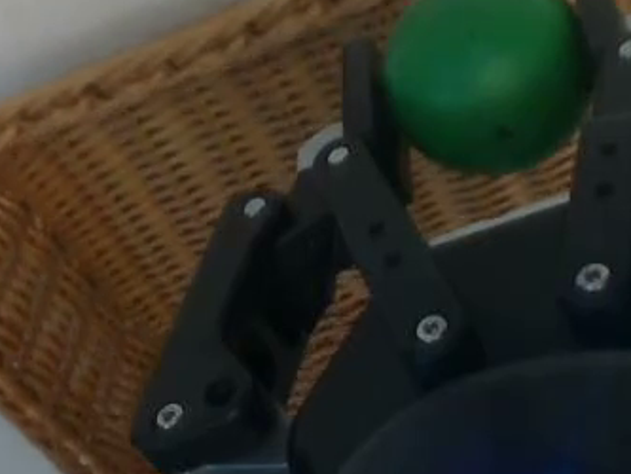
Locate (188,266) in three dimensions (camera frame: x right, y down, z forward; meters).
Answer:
(-0.049, 0.011, 0.444)

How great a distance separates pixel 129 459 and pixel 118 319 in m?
0.055

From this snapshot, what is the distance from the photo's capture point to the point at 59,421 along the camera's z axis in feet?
1.423

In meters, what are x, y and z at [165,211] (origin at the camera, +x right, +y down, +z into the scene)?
(-0.055, -0.009, 0.426)

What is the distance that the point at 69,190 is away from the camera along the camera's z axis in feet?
1.380

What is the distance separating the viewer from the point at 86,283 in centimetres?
44.8

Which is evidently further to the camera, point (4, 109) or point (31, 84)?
point (31, 84)

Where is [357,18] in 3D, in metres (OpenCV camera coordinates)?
(0.014, -0.071, 0.372)

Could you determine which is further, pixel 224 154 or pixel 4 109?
pixel 224 154

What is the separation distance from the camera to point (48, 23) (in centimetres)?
39.1

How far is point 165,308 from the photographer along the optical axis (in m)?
0.459

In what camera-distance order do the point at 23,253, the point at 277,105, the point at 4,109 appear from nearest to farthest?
the point at 4,109, the point at 277,105, the point at 23,253

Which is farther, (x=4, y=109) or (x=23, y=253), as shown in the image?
(x=23, y=253)

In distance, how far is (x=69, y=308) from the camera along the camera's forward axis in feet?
1.445

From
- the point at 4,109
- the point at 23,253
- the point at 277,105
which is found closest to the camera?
the point at 4,109

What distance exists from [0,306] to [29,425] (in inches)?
1.83

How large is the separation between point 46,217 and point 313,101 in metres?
0.112

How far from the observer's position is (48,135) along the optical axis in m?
0.406

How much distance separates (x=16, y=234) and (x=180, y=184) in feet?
0.205

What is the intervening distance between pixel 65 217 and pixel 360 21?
13.6cm

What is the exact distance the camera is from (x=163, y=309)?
460 mm

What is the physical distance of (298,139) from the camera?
40.4 centimetres

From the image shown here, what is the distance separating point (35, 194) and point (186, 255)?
0.197 feet
